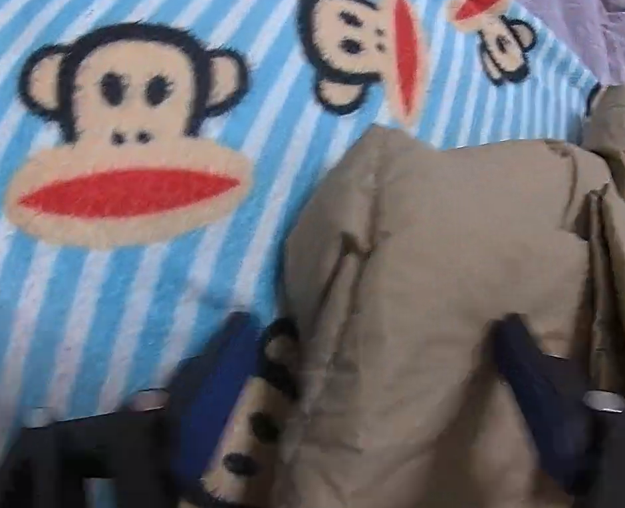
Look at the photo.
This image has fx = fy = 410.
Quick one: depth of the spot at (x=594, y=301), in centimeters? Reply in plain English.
The spot at (x=594, y=301) has a depth from the camera of 13.6 centimeters.
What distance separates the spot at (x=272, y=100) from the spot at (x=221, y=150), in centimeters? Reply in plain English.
The distance from the spot at (x=272, y=100) to the spot at (x=221, y=150) is 2.9 centimeters.
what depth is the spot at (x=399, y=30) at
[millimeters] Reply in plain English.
The camera is separated from the spot at (x=399, y=30) by 173 millimeters.
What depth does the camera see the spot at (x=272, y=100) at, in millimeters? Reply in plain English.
The spot at (x=272, y=100) lies at roughly 137 millimeters from the camera.
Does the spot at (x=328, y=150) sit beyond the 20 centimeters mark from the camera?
no
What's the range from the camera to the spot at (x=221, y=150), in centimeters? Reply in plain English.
The spot at (x=221, y=150) lies at roughly 12.5 centimeters from the camera.
